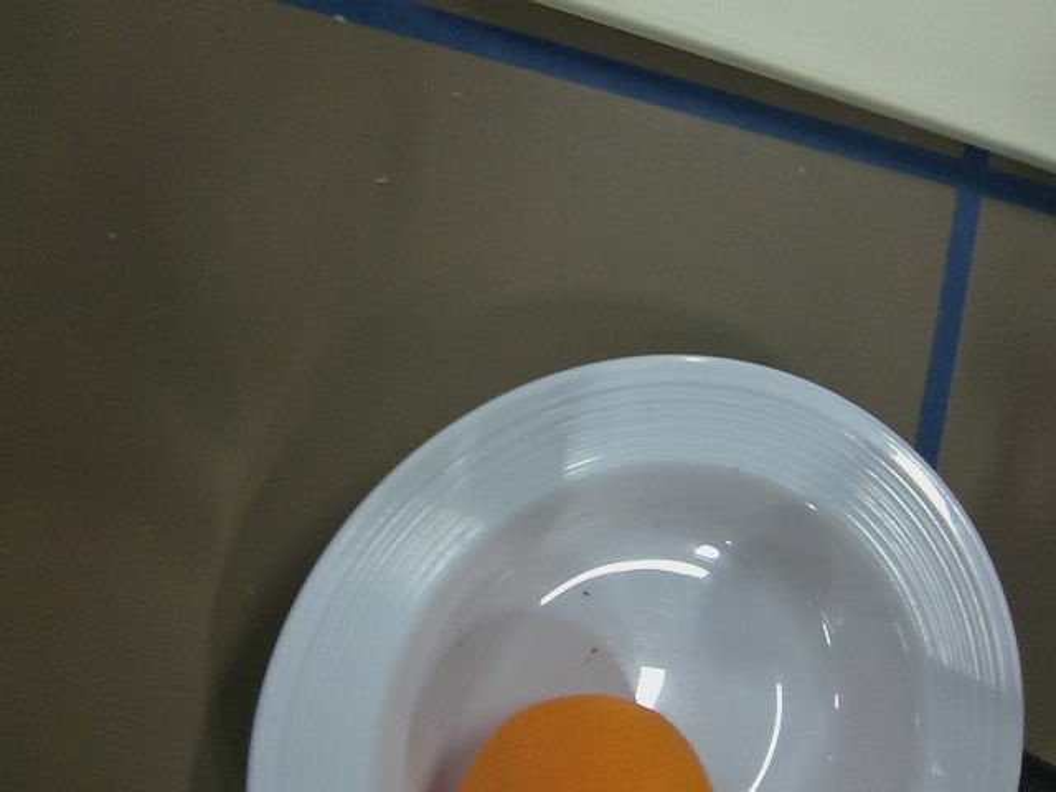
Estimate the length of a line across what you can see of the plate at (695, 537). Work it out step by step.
Real span ≈ 18.8 cm
Opposite edges: (312, 574), (994, 574)
Span in pixels = 994 - 312 = 682 px
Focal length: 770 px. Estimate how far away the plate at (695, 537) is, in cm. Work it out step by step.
Depth = focal length * real span / span in pixels = 770 * 18.8 / 682 = 21.2 cm
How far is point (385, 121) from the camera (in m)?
0.216
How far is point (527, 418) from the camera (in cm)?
19.1
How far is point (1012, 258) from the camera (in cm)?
25.8
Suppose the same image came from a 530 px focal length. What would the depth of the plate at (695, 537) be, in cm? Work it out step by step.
Depth = focal length * real span / span in pixels = 530 * 18.8 / 682 = 14.6 cm
